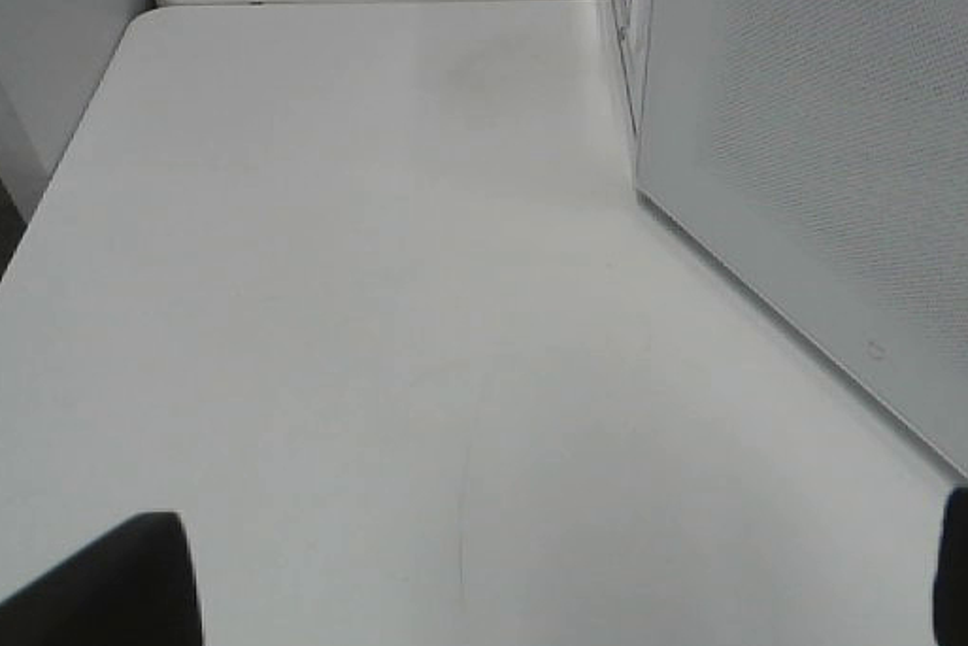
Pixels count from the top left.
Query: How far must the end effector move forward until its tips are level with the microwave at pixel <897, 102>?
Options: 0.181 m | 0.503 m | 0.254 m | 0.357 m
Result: 0.254 m
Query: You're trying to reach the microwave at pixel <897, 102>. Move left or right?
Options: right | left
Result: right
